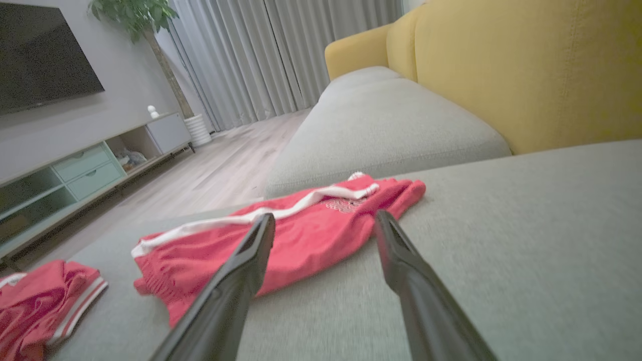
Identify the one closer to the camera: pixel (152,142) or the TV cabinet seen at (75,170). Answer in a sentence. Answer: Between pixel (152,142) and the TV cabinet seen at (75,170), the one more in the foreground is the TV cabinet seen at (75,170).
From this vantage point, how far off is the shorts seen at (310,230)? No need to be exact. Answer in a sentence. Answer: The distance between the lens and the shorts seen at (310,230) is 25cm.
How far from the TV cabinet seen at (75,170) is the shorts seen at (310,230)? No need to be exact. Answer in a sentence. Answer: The shorts seen at (310,230) and the TV cabinet seen at (75,170) sit about 230cm from each other.
